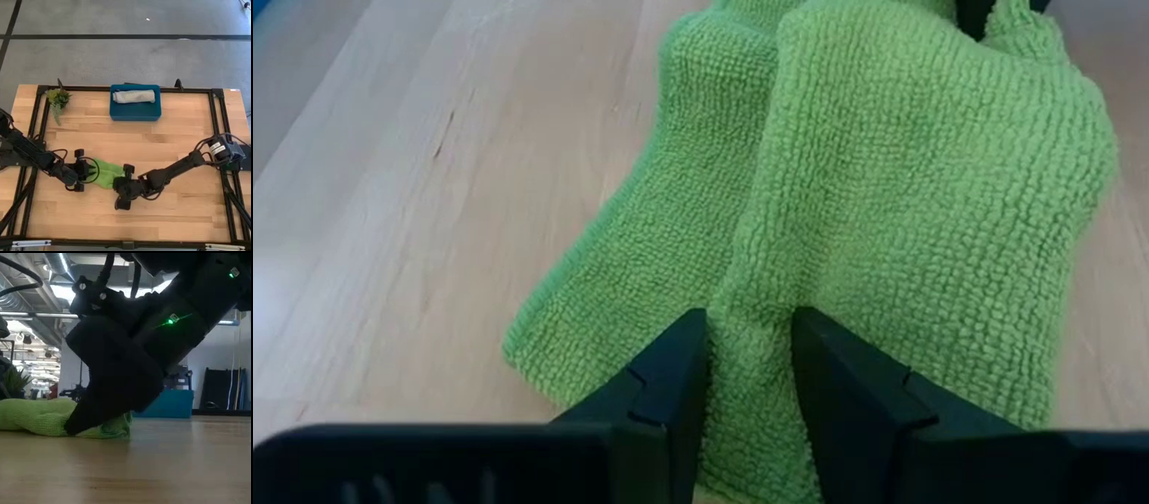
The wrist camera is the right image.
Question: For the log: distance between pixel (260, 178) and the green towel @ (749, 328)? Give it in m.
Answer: 0.176 metres

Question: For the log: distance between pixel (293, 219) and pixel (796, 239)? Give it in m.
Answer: 0.155 metres

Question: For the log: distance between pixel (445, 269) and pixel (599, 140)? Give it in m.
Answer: 0.056 metres

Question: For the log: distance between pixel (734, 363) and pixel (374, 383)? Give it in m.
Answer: 0.090 metres

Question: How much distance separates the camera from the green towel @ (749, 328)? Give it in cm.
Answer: 10.5 centimetres

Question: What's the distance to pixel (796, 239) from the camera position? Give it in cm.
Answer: 11.3 centimetres

